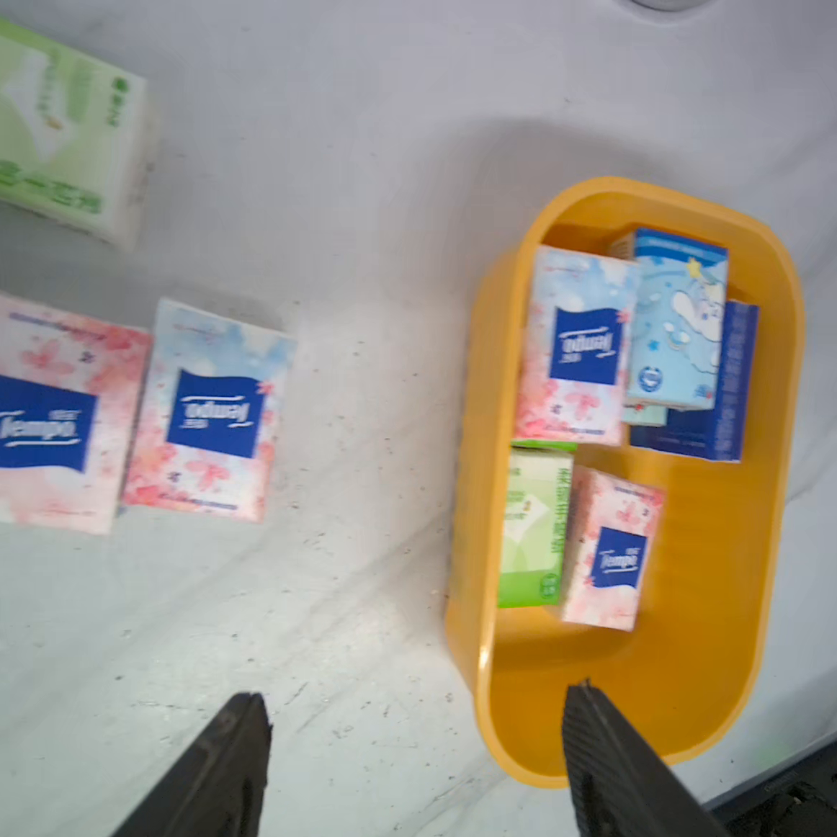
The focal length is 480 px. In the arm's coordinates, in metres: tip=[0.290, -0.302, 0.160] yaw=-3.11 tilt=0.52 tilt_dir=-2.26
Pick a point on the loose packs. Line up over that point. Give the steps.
Loose packs: pixel (39, 411)
Spot straight below the gripper: (289, 520)
Gap right in the picture: about -0.086 m
Gap up in the picture: about 0.051 m
Picture right, in the arm's axes = (cos(yaw), sin(yaw)) = (cos(-3.11), sin(-3.11)) = (-1.000, -0.032)
Picture up, in the arm's axes = (-sin(yaw), cos(yaw)) = (0.032, -1.000)
Move = gap right * picture right + gap up * picture up = -0.086 * (-1.000, -0.032) + 0.051 * (0.032, -1.000) = (0.088, -0.048) m
New position = tip + move = (0.290, -0.302) + (0.088, -0.048) = (0.378, -0.350) m
Length of the move = sqrt(0.088^2 + (-0.048)^2) = 0.100 m
Lined up before the move (within 0.02 m)? 0.100 >= 0.02, so no
